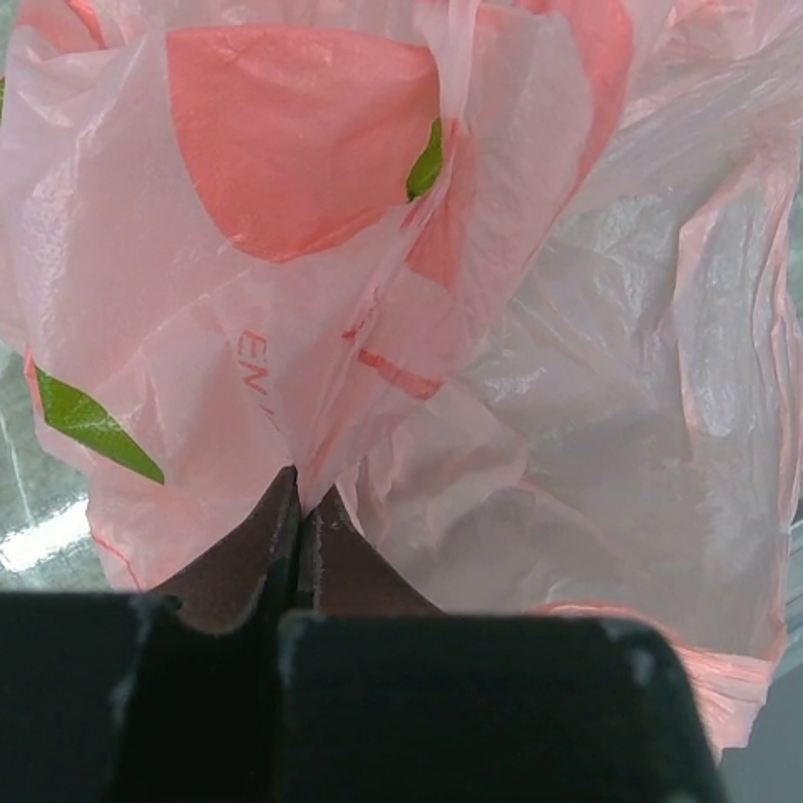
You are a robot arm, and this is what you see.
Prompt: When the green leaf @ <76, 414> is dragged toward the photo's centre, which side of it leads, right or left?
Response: right

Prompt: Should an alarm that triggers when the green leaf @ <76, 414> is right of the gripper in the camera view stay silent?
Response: yes

